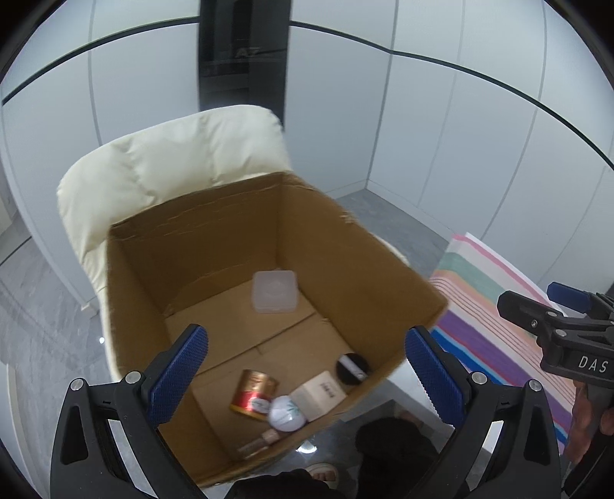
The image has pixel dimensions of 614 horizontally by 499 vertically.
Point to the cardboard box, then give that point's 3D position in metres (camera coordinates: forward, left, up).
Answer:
(345, 246), at (0.297, -0.051, 0.017)

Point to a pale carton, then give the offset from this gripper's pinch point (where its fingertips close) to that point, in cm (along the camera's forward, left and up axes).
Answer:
(321, 394), offset (14.3, -2.0, -14.2)

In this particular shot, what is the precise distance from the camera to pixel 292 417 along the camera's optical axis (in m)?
0.276

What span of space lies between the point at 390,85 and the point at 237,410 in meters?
1.639

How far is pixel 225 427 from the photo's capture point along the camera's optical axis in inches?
10.33

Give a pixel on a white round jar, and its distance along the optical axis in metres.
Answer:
(286, 413), 0.279 metres

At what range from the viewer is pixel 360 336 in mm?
343

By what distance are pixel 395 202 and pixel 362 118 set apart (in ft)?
2.008

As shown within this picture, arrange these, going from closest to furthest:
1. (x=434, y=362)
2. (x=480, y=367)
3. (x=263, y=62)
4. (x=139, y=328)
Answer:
(x=434, y=362) < (x=139, y=328) < (x=480, y=367) < (x=263, y=62)

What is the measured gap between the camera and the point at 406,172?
1.340 metres

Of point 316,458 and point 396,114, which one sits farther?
point 396,114

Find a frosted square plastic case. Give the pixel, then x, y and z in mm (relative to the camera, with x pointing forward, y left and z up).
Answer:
[274, 291], at (415, 54, -56)

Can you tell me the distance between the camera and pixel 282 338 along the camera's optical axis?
382mm

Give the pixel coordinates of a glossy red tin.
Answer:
(253, 392)

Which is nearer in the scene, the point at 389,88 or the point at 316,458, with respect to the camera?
the point at 316,458

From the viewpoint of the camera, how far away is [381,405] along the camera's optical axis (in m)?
0.373

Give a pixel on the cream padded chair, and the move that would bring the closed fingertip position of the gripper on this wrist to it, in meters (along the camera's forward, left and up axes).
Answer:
[173, 161], offset (0.254, 0.261, 0.228)

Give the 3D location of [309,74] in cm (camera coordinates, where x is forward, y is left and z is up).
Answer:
(81.0, -1.9, 82.1)

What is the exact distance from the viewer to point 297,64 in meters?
0.743

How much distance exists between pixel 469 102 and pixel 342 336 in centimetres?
129.2

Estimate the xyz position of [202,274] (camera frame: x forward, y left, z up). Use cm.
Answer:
(38.7, 18.1, -2.6)

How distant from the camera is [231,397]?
11.76 inches

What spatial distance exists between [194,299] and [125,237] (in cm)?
18.9
